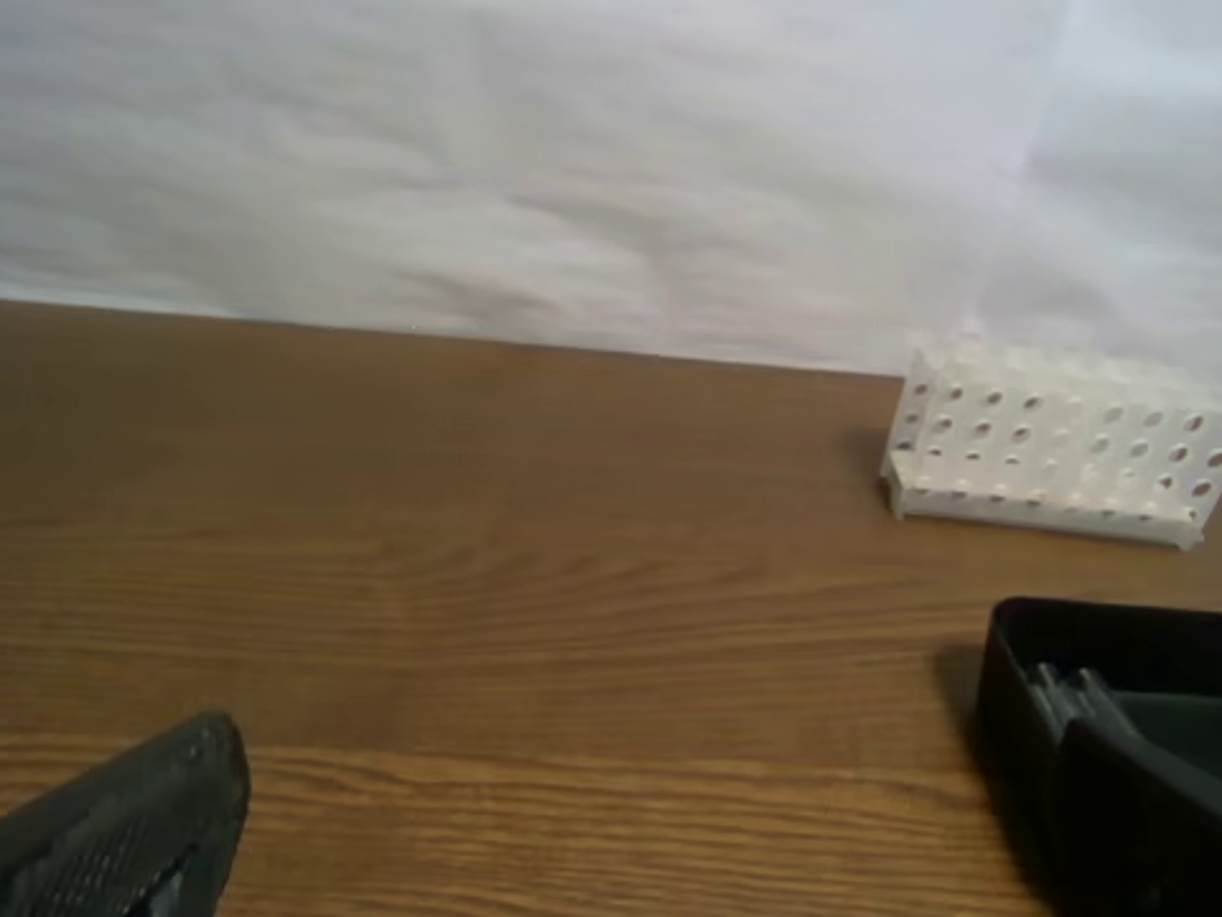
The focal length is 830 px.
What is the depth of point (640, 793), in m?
0.295
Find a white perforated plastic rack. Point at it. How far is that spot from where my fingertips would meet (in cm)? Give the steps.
Where the fingertips would meet: pixel (645, 765), depth ≈ 9.7 cm
White perforated plastic rack: pixel (1047, 441), depth ≈ 47.1 cm
Ahead = object depth - fingertip depth = 47.1 - 9.7 = 37.4 cm
Right of the fingertips ≈ 23.1 cm
Down from the fingertips ≈ -4.7 cm
Distance = sqrt(ahead^2 + right^2 + down^2) = sqrt(37.4^2 + 23.1^2 + (-4.7)^2) = 44.2 cm
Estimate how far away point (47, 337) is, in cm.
55.9
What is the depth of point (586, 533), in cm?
42.8
